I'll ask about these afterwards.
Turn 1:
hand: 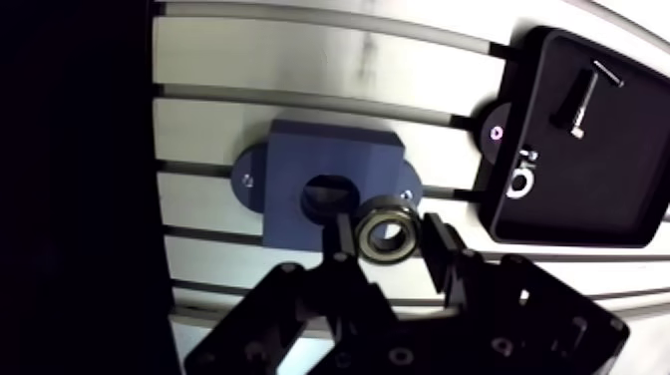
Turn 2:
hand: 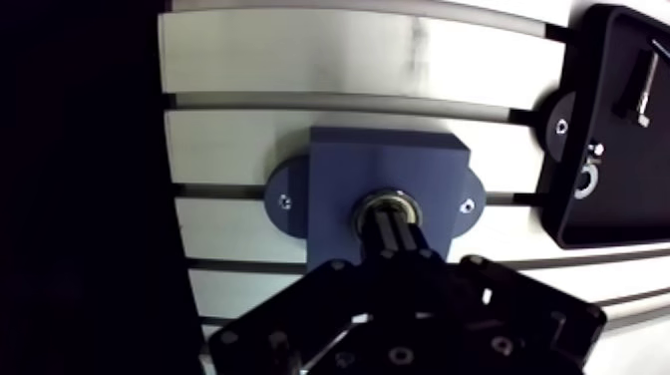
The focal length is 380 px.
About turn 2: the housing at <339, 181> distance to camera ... 174 millimetres.
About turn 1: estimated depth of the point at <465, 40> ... 209 millimetres.
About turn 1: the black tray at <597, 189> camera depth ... 246 millimetres.
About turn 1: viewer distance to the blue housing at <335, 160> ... 209 millimetres.
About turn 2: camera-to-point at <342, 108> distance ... 189 millimetres.
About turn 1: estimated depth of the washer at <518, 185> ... 239 millimetres.
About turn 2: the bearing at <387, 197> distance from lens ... 174 millimetres.
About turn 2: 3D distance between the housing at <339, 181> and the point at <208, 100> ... 80 millimetres.
